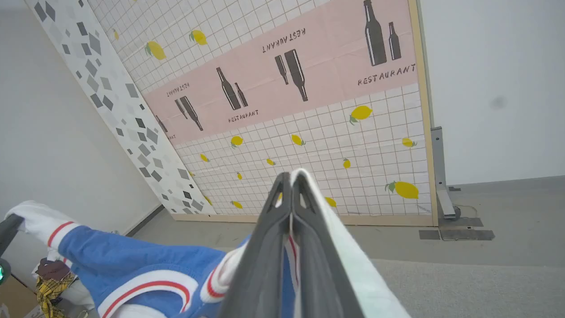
Now find how far the spot at (201, 190) is from the spot at (64, 106).
(1) 119.8 cm
(2) 79.9 cm
Answer: (1)
What's the distance from my viewpoint to the spot at (201, 190)?
(1) 138.9 cm
(2) 82.5 cm
(3) 49.1 cm
(4) 233.6 cm
Answer: (1)
Could you check if the spot at (282, 130) is closer to the camera than 40 cm?
(1) Yes
(2) No
Answer: (2)
Range to the spot at (64, 106)?
(1) 684.5 cm
(2) 150.8 cm
(3) 70.8 cm
(4) 321.3 cm
Answer: (2)
What's the depth to the spot at (483, 67)?
(1) 41.9 cm
(2) 71.4 cm
Answer: (2)
Range to the spot at (135, 75)?
(1) 20.2 cm
(2) 62.9 cm
(3) 35.7 cm
(4) 110.9 cm
Answer: (4)
